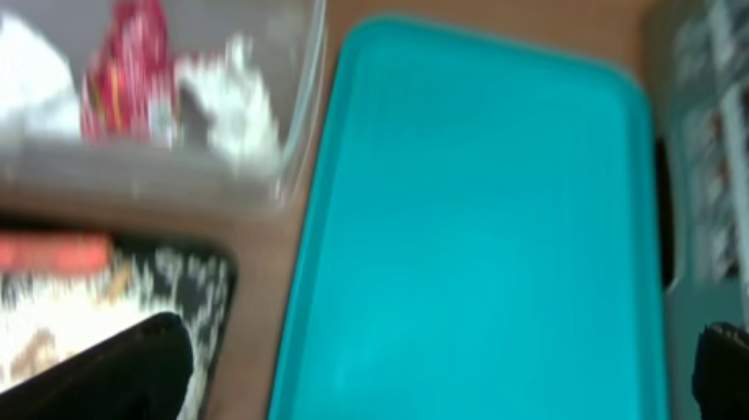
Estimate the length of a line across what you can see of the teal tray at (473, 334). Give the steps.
Physical size ≈ 30.4 cm
Opposite edges: (304, 233), (654, 233)
Size in pixels = 654 − 304 = 350 px
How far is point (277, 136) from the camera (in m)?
0.417
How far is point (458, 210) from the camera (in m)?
0.455
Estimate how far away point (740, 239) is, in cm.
39.8
